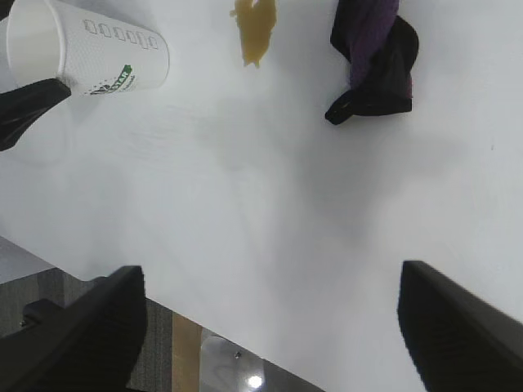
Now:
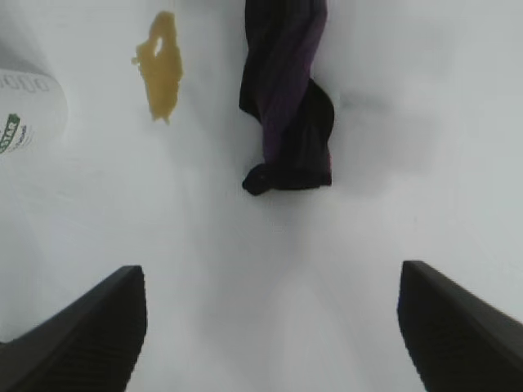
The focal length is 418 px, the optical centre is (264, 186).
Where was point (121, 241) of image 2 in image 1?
[207, 180]
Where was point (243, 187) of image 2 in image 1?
[326, 118]
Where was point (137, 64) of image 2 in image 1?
[235, 16]
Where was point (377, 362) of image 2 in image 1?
hidden
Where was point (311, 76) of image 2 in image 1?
[398, 11]
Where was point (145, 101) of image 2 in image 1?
[239, 49]
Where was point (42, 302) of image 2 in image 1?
[130, 241]
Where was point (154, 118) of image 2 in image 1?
[246, 63]
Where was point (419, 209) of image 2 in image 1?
[498, 132]
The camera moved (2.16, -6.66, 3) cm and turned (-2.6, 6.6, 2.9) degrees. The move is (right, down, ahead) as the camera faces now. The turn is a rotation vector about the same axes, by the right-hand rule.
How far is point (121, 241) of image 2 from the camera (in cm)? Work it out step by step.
Match in image 1: (207, 180)
Lens distortion: small
With the camera's turn undone = (207, 180) rotated by (2.6, -6.6, -2.9) degrees = (156, 165)
Shift in y = 165 - 241 = -76 px
Pixels from centre = 165 - 186 = -21 px
Depth = (focal length * move down - pixels from centre * move ahead) / shift = (418 * (-6.66) - (-21) * 3) / (-76) = (-2783.88 - (-63)) / (-76) = -2720.88 / (-76) = 35.8 cm
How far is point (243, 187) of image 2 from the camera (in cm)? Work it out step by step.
Match in image 1: (326, 118)
Lens distortion: small
With the camera's turn undone = (326, 118) rotated by (2.6, -6.6, -2.9) degrees = (274, 97)
Shift in y = 97 - 187 = -90 px
Pixels from centre = 97 - 186 = -89 px
Depth = (focal length * move down - pixels from centre * move ahead) / shift = (418 * (-6.66) - (-89) * 3) / (-90) = (-2783.88 - (-267)) / (-90) = -2516.88 / (-90) = 28.0 cm
